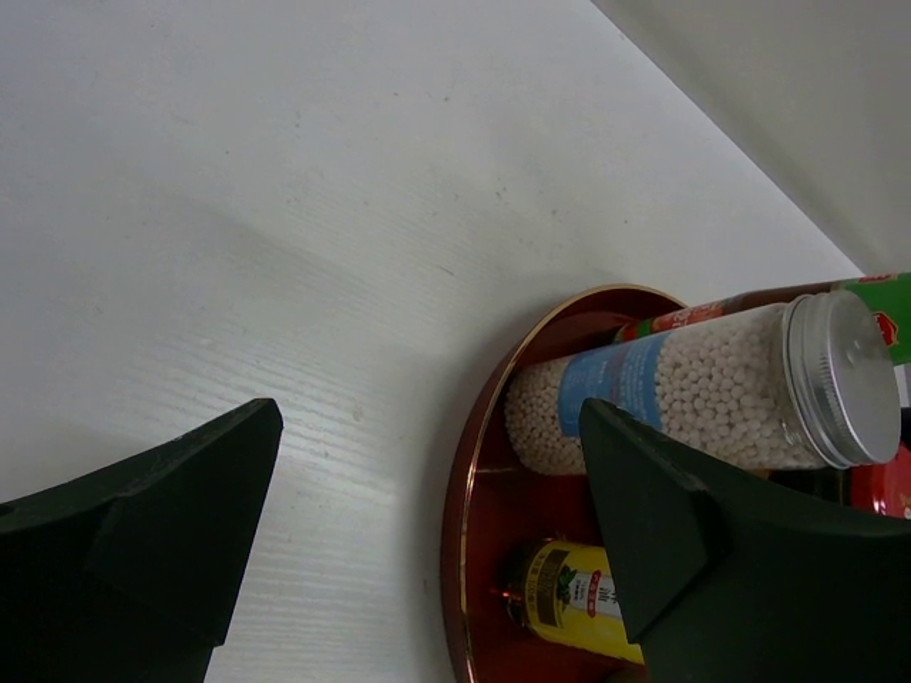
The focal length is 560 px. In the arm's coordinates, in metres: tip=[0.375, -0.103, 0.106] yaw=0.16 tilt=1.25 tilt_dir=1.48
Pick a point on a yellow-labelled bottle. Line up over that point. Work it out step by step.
Yellow-labelled bottle: at (561, 596)
Going straight down, the gripper lands at: (295, 444)
Error right in the picture ~ 0.103 m
Error up in the picture ~ -0.060 m
Picture right, in the arm's axes = (cos(yaw), sin(yaw)) = (cos(0.16), sin(0.16)) = (0.987, 0.159)
Picture up, in the arm's axes = (-sin(yaw), cos(yaw)) = (-0.159, 0.987)
Move = error right * picture right + error up * picture up = 0.103 * (0.987, 0.159) + (-0.060) * (-0.159, 0.987) = (0.111, -0.043) m
Target = tip + move = (0.375, -0.103) + (0.111, -0.043) = (0.486, -0.146) m
Length of the move = sqrt(0.111**2 + (-0.043)**2) = 0.119 m
Lined up to begin with (within 0.02 m)? 0.119 >= 0.02, so no
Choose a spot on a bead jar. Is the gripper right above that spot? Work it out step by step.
Bead jar: at (779, 384)
Going straight down, the gripper lands at: (295, 444)
Error right in the picture ~ 0.101 m
Error up in the picture ~ 0.011 m
Picture right, in the arm's axes = (cos(yaw), sin(yaw)) = (cos(0.16), sin(0.16)) = (0.987, 0.159)
Picture up, in the arm's axes = (-sin(yaw), cos(yaw)) = (-0.159, 0.987)
Move = error right * picture right + error up * picture up = 0.101 * (0.987, 0.159) + 0.011 * (-0.159, 0.987) = (0.098, 0.027) m
Target = tip + move = (0.375, -0.103) + (0.098, 0.027) = (0.473, -0.076) m
Length of the move = sqrt(0.098**2 + 0.027**2) = 0.102 m
Lined up (within 0.02 m)? 0.102 >= 0.02, so no
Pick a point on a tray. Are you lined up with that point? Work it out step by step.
Tray: at (504, 505)
Going straight down, the gripper lands at: (295, 444)
Error right in the picture ~ 0.106 m
Error up in the picture ~ -0.023 m
Picture right, in the arm's axes = (cos(yaw), sin(yaw)) = (cos(0.16), sin(0.16)) = (0.987, 0.159)
Picture up, in the arm's axes = (-sin(yaw), cos(yaw)) = (-0.159, 0.987)
Move = error right * picture right + error up * picture up = 0.106 * (0.987, 0.159) + (-0.023) * (-0.159, 0.987) = (0.108, -0.006) m
Target = tip + move = (0.375, -0.103) + (0.108, -0.006) = (0.483, -0.109) m
Length of the move = sqrt(0.108**2 + (-0.006)**2) = 0.108 m
Lined up (within 0.02 m)? 0.108 >= 0.02, so no
